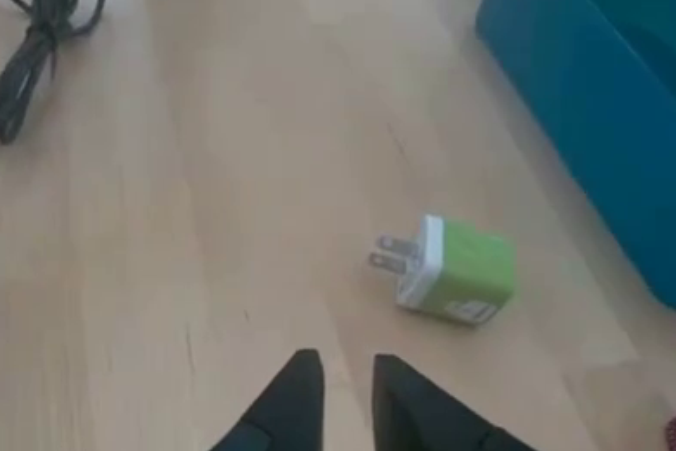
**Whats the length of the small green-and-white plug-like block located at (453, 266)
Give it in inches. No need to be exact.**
approx. 2 in

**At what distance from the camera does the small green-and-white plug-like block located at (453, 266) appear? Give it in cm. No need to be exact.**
approx. 22 cm

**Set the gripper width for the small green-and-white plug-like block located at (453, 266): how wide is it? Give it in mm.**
approx. 38 mm

